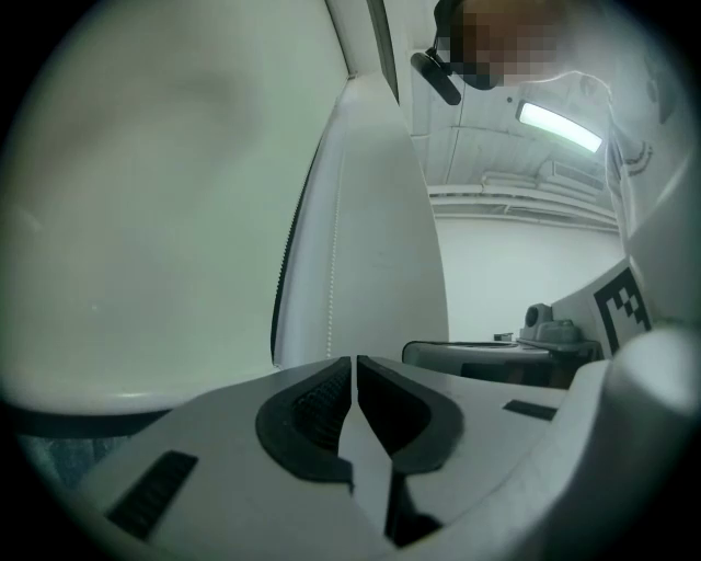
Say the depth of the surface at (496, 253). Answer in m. Somewhere near 1.57 m.
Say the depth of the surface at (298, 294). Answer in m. Somewhere near 0.24 m.
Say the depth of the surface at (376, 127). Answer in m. Somewhere near 0.33 m.
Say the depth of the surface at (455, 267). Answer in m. Somewhere near 1.64 m.
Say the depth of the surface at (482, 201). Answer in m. Somewhere near 1.43 m.
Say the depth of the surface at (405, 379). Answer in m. Somewhere near 0.07 m.
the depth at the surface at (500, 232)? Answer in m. 1.62 m from the camera.
